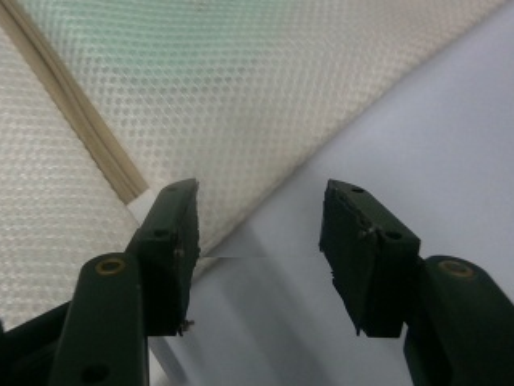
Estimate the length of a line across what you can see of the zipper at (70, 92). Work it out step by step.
Physical size: about 1.3 cm
Endpoints: (55, 103), (79, 87)
Size in pixels = sqrt((79 - 55)^2 + (103 - 87)^2) = 29 px
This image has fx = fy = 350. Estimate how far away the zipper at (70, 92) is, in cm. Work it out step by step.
Depth = focal length * physical size / size in pixels = 350 * 1.3 / 29 = 15.7 cm
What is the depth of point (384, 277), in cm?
7.5
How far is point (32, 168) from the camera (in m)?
0.146
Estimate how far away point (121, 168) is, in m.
0.145
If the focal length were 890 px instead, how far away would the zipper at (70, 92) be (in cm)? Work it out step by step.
Depth = focal length * physical size / size in pixels = 890 * 1.3 / 29 = 39.9 cm
